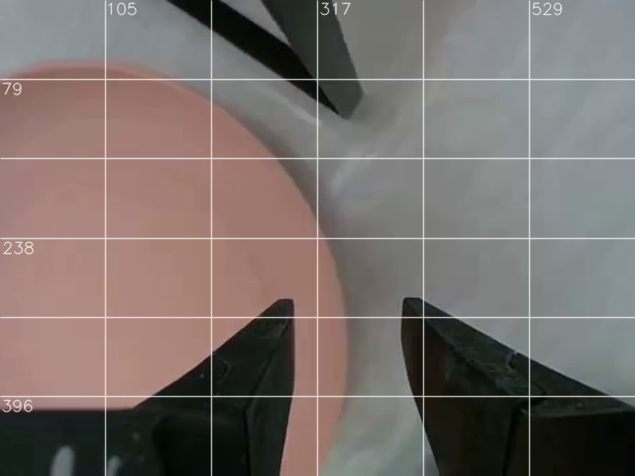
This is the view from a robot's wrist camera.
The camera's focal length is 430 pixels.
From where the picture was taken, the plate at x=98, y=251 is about 19.9 centimeters away.
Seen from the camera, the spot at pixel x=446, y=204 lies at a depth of 16.7 centimeters.
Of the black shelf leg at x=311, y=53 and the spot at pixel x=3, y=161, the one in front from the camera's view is the black shelf leg at x=311, y=53.
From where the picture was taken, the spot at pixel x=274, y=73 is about 17.2 centimeters away.
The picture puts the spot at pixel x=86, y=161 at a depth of 19.3 centimeters.
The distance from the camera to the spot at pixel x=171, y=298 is 19.5 centimeters.
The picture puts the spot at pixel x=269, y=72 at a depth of 17.2 centimeters.
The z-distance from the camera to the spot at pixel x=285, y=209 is 17.9 centimeters.
